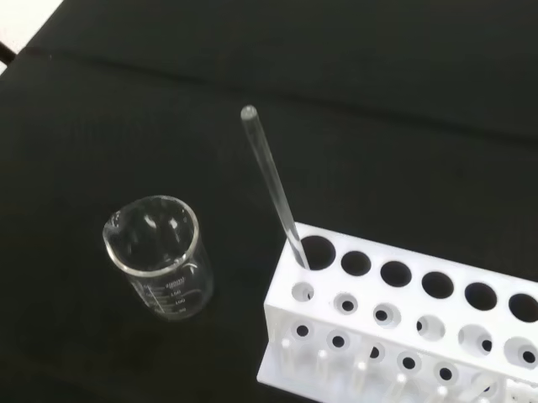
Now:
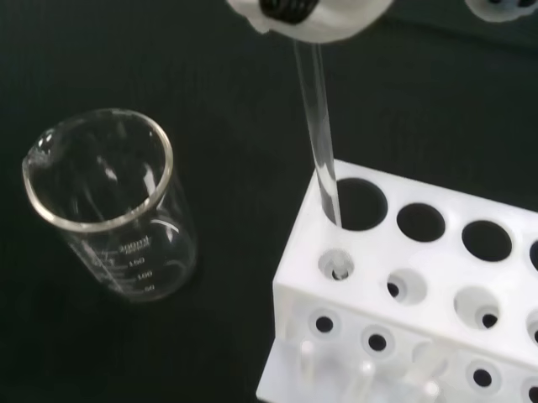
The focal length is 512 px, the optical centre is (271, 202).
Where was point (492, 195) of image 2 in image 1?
[420, 234]
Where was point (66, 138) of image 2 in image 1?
[128, 216]
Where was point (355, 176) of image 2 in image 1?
[315, 234]
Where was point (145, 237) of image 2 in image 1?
[182, 277]
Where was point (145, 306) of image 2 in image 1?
[179, 322]
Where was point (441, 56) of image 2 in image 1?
[386, 129]
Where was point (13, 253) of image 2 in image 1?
[84, 288]
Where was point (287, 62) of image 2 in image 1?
[273, 137]
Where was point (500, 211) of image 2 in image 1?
[404, 254]
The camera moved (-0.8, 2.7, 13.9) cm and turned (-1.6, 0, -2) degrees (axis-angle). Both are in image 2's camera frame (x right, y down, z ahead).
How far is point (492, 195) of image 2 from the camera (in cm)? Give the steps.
Match in image 1: (420, 234)
Lens distortion: small
With the camera's turn undone = (420, 234) rotated by (1.6, 0, 2) degrees = (419, 225)
Disparity in x = 419 - 492 = -73 px
Pixels from centre = 419 - 271 = 148 px
Depth = (focal length × move right - pixels from centre × move ahead) / disparity = (512 × (-0.8) - 148 × 13.9) / (-73) = (-409.6 - 2057.2) / (-73) = -2466.8 / (-73) = 33.8 cm
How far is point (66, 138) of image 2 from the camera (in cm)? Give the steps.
Match in image 1: (128, 216)
Lens distortion: small
With the camera's turn undone = (128, 216) rotated by (1.6, 0, 2) degrees = (128, 197)
Disparity in x = 128 - 66 = 62 px
Pixels from centre = 128 - 271 = -143 px
Depth = (focal length × move right - pixels from centre × move ahead) / disparity = (512 × (-0.8) - (-143) × 13.9) / 62 = (-409.6 - (-1987.7)) / 62 = 1578.1 / 62 = 25.5 cm
